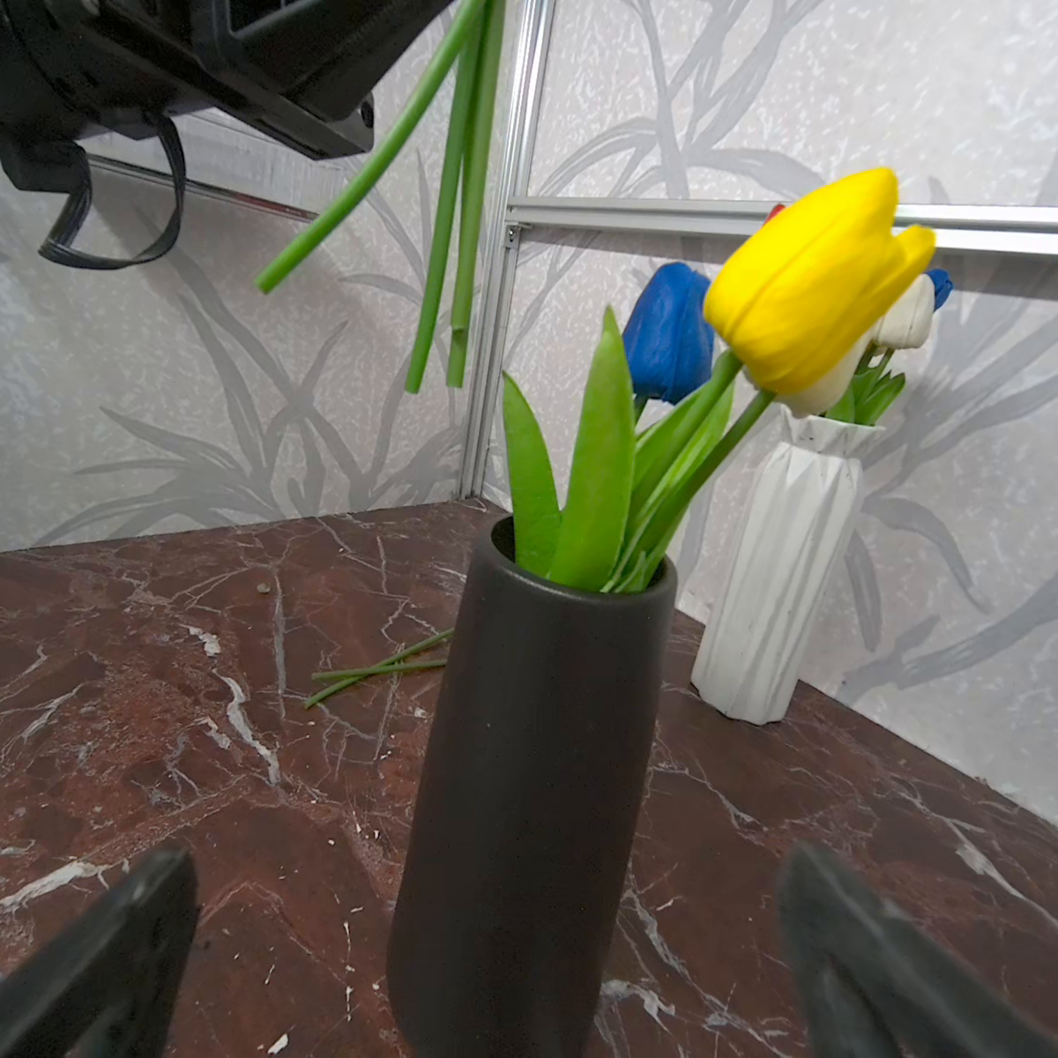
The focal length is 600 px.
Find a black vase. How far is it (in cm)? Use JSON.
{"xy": [534, 769], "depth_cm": 19.6}
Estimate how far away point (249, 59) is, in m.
0.16
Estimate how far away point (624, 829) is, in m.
0.22
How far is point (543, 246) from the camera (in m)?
0.83
